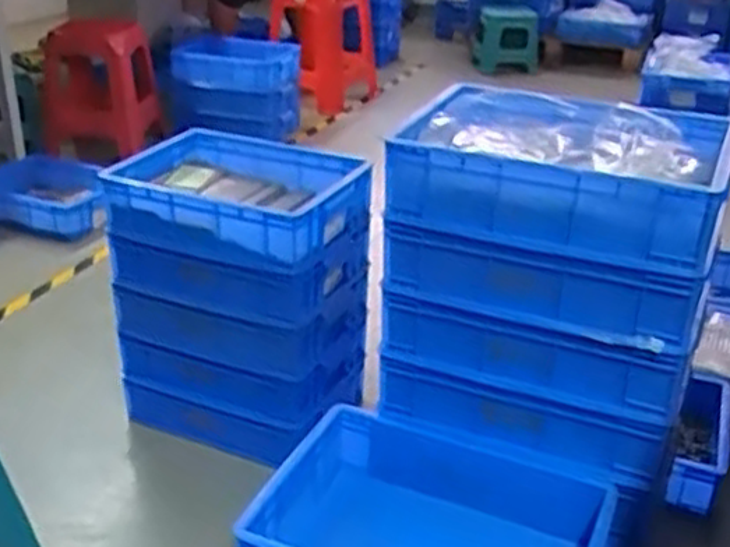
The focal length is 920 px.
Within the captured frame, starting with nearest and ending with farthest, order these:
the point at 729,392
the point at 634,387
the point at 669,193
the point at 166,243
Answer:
the point at 669,193 → the point at 634,387 → the point at 166,243 → the point at 729,392

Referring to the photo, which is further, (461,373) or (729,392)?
(729,392)

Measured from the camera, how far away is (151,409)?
1.72 meters

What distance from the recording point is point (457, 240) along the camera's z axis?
1170 millimetres

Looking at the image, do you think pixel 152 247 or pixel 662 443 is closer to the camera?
pixel 662 443

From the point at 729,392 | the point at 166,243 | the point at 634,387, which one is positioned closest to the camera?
the point at 634,387

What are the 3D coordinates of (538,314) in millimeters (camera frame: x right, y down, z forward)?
(217, 52, 1160)

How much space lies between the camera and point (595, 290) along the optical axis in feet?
3.67

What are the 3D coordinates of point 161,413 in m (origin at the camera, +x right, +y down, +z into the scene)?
(-0.383, 0.263, 1.720)

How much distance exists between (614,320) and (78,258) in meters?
1.64

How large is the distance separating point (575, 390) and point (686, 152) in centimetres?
32.7

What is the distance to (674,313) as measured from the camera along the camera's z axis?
1090 mm

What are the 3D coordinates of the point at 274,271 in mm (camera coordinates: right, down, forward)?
(-152, -4, 1536)

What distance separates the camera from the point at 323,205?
155.7 cm

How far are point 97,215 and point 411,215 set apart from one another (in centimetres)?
145.0

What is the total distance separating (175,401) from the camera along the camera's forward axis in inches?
67.24

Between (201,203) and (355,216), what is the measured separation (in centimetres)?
27.1

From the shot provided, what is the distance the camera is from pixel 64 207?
244.1cm

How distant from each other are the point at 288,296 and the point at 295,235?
0.12 metres

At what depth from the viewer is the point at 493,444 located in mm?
1257

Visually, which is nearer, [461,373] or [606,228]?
[606,228]

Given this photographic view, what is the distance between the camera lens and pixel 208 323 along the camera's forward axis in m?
1.62

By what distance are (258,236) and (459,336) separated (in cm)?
42.6
